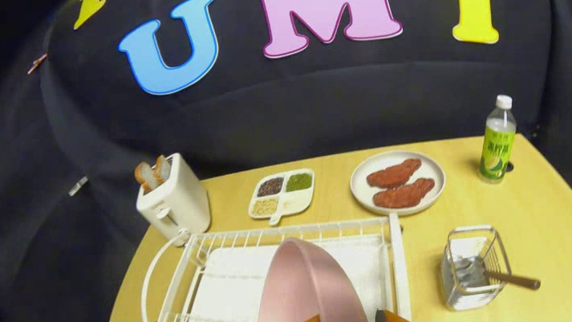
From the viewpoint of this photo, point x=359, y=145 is 72.8 cm away.
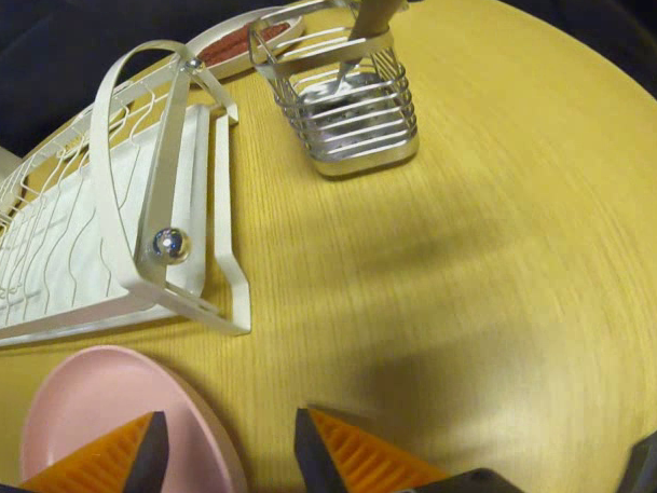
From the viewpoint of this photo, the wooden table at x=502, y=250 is 17.4 cm away.
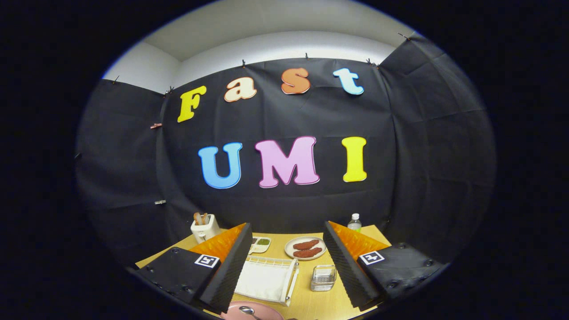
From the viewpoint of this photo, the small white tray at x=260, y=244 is 62.2 cm away.
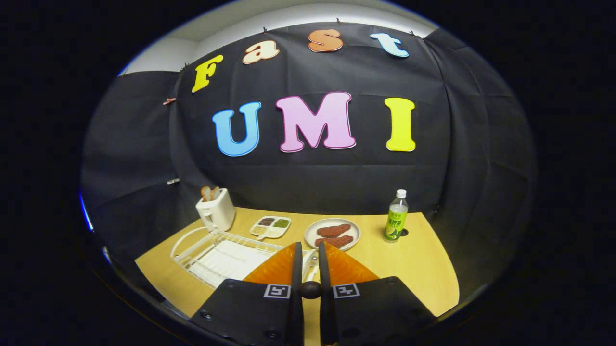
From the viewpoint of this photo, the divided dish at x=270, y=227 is 60.0 cm away.
